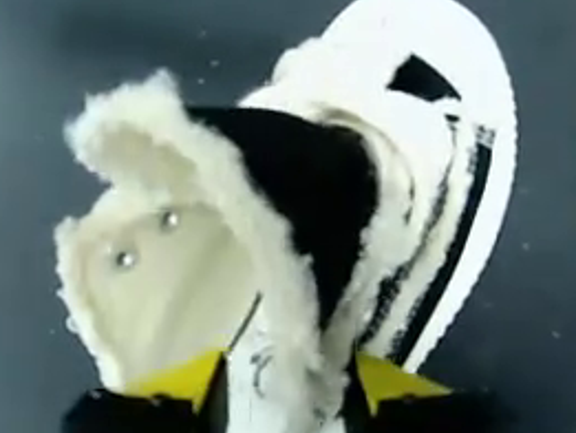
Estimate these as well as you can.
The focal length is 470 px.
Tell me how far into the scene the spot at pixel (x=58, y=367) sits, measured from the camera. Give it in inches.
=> 9.2 inches
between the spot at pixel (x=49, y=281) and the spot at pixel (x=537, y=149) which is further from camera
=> the spot at pixel (x=49, y=281)
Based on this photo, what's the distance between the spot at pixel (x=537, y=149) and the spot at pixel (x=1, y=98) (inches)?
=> 14.8 inches
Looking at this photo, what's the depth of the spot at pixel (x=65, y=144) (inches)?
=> 10.8 inches
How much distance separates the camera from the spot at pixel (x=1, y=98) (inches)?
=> 12.4 inches
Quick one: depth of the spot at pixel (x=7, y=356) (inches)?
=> 9.7 inches
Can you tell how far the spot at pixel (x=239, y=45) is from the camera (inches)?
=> 9.8 inches
